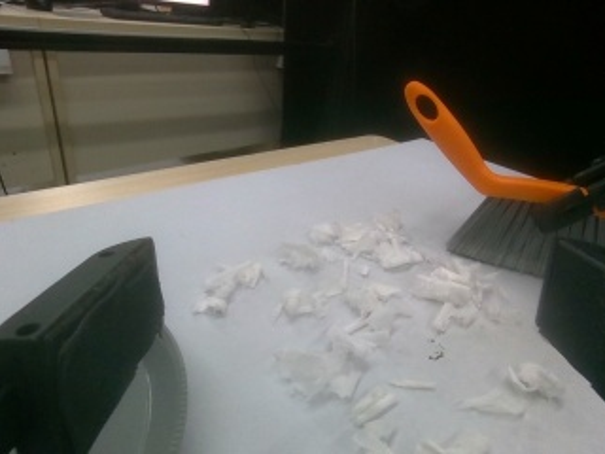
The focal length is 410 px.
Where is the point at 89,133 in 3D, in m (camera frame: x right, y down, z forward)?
(-0.716, -0.315, 1.385)

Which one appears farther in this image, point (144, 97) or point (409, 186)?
point (144, 97)

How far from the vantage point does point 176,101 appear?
1.544 meters

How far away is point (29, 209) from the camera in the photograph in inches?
15.76

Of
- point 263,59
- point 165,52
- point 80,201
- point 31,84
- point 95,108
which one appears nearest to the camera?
point 80,201

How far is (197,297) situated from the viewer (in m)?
0.282

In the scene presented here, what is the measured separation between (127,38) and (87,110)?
1.472 ft

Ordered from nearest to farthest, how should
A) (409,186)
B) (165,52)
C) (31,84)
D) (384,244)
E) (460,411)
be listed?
(460,411), (384,244), (409,186), (165,52), (31,84)

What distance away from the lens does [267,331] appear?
261 millimetres

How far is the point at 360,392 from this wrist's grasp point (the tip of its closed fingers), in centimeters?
14.2

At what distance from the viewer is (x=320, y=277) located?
0.318 metres

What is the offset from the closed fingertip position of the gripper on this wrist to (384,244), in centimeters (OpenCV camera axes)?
(6.1, 0.8, 24.9)

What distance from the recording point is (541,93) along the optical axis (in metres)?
0.923

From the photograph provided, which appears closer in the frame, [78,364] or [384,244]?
[78,364]

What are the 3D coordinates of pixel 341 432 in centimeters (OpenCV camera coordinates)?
(1.9, 10.2, 20.3)

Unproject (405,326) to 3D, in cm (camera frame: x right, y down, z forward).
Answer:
(7.0, 6.8, 27.8)

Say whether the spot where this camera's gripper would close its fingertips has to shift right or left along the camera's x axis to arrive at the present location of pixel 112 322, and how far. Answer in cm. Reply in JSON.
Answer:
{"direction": "left", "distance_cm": 4.5}

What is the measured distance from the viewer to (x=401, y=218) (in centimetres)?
42.6

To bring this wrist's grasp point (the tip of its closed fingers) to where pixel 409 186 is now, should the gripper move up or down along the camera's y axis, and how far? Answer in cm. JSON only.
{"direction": "up", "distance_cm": 5.8}

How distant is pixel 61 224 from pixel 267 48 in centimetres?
114.9

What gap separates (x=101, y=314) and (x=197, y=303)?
8.41 inches

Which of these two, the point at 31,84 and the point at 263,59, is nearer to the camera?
the point at 31,84

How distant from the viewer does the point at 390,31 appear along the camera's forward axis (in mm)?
1288

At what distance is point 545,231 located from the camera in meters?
0.323

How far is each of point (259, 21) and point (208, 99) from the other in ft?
1.423

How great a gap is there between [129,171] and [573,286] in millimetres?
1622

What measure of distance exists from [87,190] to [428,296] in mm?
370
